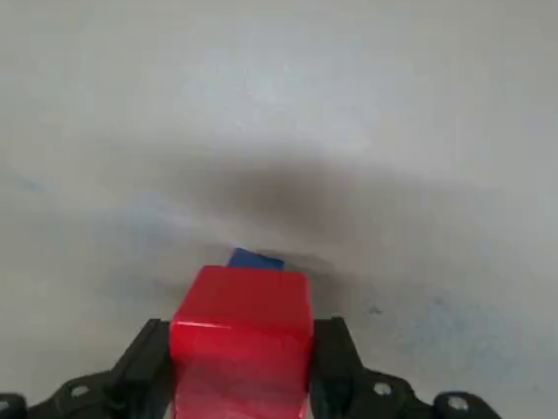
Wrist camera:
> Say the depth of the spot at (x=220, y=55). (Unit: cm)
21.6 cm.
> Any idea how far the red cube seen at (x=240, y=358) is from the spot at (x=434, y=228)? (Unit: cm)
15.6 cm.
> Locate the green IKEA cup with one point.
I can't tell, because I don't see any green IKEA cup.
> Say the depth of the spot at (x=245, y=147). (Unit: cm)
22.4 cm.
